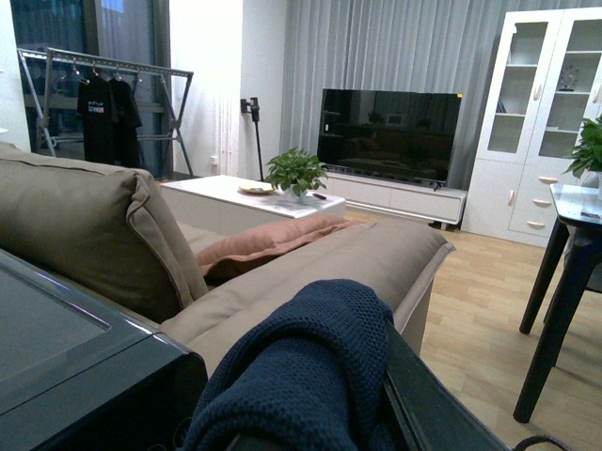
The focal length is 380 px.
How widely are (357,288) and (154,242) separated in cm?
55.6

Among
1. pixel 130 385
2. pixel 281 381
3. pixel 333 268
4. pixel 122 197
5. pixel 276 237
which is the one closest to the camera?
pixel 281 381

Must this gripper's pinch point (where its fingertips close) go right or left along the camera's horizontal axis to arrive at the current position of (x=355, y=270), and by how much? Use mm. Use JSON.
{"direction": "right", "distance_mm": 95}

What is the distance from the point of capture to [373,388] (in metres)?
0.065

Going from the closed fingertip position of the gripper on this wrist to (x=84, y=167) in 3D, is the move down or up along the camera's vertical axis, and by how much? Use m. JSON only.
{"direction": "up", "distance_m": 0.123}

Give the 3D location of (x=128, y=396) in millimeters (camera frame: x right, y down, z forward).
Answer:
(-96, 93, 208)

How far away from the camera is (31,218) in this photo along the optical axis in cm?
61.3

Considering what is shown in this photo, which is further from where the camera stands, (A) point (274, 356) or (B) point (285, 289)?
(B) point (285, 289)

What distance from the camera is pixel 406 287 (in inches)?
31.74

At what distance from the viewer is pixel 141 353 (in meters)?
0.238

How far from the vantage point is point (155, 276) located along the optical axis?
61.1cm

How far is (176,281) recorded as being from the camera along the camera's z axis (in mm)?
631

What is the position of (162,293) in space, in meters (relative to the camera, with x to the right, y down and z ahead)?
(-0.231, 0.105, 0.624)

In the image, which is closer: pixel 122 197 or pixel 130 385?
pixel 130 385

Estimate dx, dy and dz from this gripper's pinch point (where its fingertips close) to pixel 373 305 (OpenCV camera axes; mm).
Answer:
(6, -2, -18)

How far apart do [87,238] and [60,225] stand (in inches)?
2.13

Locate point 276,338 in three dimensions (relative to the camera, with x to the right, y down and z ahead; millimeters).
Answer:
(-5, 20, 70)

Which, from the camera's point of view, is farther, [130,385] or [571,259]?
[571,259]

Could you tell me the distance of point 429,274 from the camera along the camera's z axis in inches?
36.88

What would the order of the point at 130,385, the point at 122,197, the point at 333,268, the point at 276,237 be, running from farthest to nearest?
the point at 276,237, the point at 333,268, the point at 122,197, the point at 130,385

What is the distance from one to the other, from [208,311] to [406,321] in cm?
38.7

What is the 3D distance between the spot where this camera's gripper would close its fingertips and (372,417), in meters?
0.040

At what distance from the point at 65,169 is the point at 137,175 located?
0.179 m

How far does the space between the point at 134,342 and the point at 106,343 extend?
0.058 feet

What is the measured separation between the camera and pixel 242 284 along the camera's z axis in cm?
65.4

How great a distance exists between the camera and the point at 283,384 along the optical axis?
0.201 ft

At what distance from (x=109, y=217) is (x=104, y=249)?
2.30 inches
